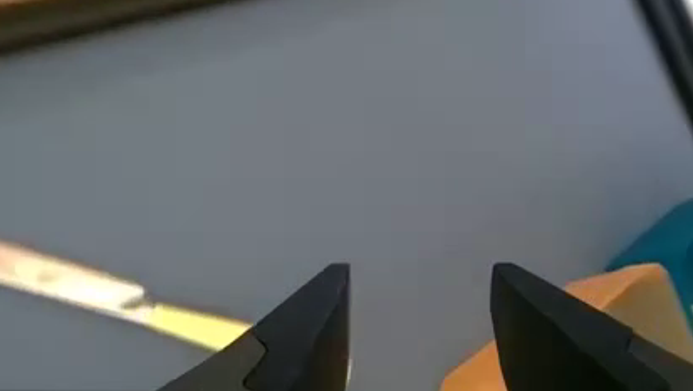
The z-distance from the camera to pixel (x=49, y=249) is 248 mm.
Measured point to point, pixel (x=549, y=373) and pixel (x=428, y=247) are 278 mm apart.
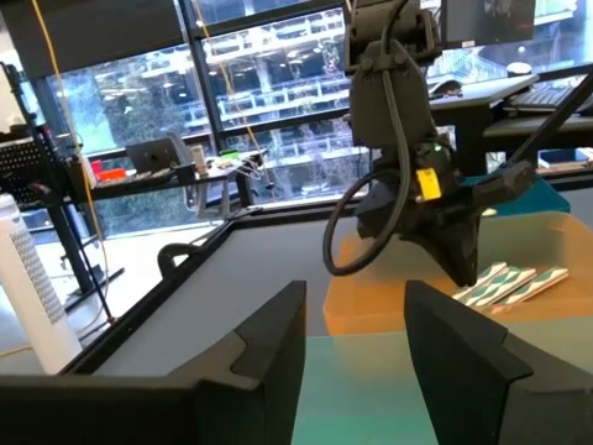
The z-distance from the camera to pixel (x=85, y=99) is 3608 mm.
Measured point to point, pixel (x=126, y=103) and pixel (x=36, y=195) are 1656 mm apart.
